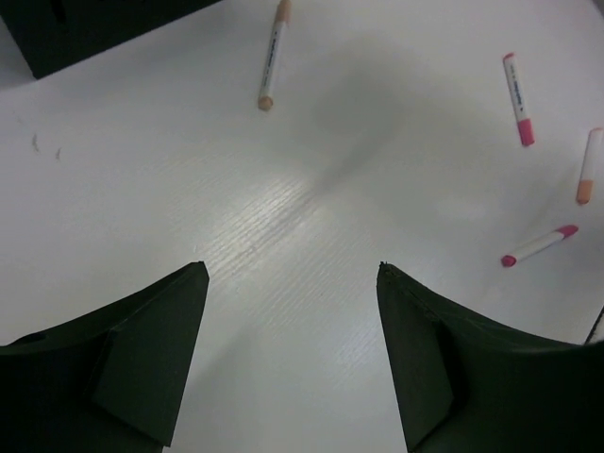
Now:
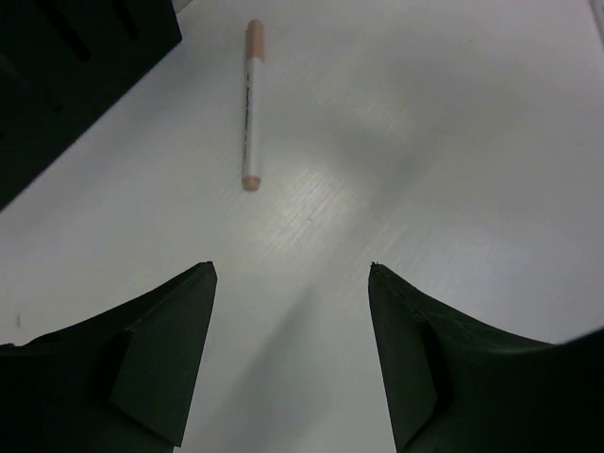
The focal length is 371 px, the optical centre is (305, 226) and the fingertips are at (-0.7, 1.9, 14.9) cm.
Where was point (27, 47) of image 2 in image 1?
out of view
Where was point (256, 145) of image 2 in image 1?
[275, 78]
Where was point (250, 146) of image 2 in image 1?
[270, 77]
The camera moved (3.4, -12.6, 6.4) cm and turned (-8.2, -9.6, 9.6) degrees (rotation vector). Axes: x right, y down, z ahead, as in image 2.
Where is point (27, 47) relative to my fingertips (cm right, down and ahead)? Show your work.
In image 1: out of view, so can't triangulate
Estimated depth ≈ 16.8 cm
Right of the camera = (x - centre x) · depth / focal length = (27 - 305) · 16.8 / 371 = -12.6 cm
Down from the camera = (y - centre y) · depth / focal length = (47 - 226) · 16.8 / 371 = -8.1 cm
Offset = (right, down, depth) - fingertips = (-12.6, -8.1, 16.8) - (-0.7, 1.9, 14.9) = (-11.9, -10.0, 1.9) cm
Would the fingertips close on that exact spot? no
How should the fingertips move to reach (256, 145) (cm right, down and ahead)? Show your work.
In image 1: (275, 78)
Lens distortion: small
With the camera's turn undone = (275, 78) rotated by (8.2, 9.6, -9.6) degrees = (307, 16)
Parallax in y = 16 - 145 = -129 px
Pixels from centre = 16 - 226 = -210 px
Depth = (focal length · move down - pixels from centre · move ahead) / parallax = (371 · (-12.6) - (-210) · 6.4) / (-129) = (-4674.6 - (-1344)) / (-129) = -3330.6 / (-129) = 25.8 cm
Right of the camera = (x - centre x) · depth / focal length = (256 - 305) · 25.8 / 371 = -3.4 cm
Down from the camera = (y - centre y) · depth / focal length = (145 - 226) · 25.8 / 371 = -5.6 cm
Offset = (right, down, depth) - fingertips = (-3.4, -5.6, 25.8) - (-0.7, 1.9, 14.9) = (-2.7, -7.5, 10.9) cm
Would the fingertips close on that exact spot? no
